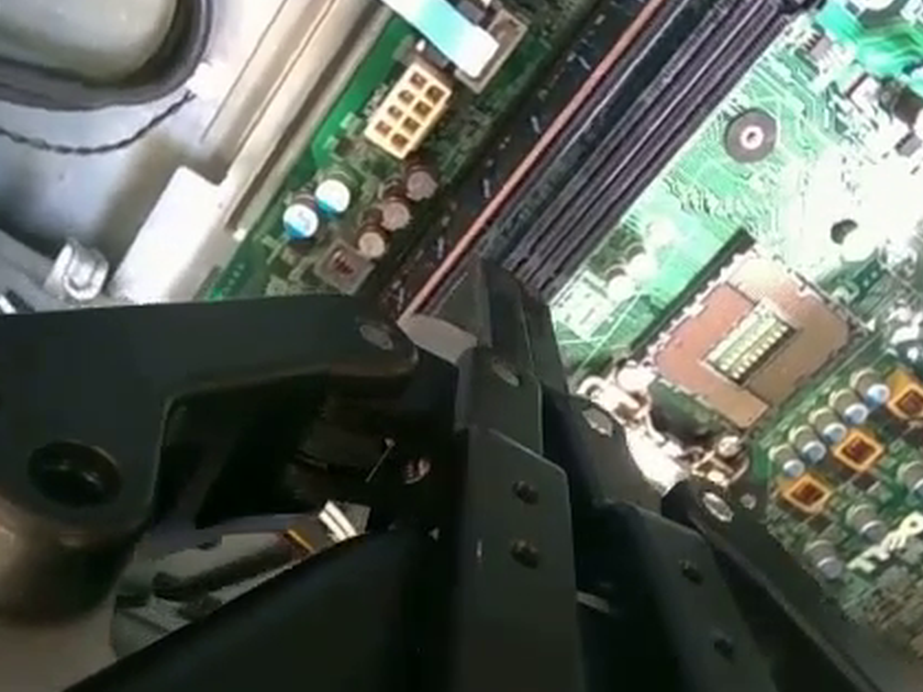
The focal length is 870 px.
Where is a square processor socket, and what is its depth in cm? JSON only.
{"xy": [759, 335], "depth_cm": 22.1}
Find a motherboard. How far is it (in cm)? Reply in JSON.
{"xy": [812, 130], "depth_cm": 19.7}
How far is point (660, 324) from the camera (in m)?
0.220
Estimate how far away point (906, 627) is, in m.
0.270
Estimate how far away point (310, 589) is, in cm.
7.7
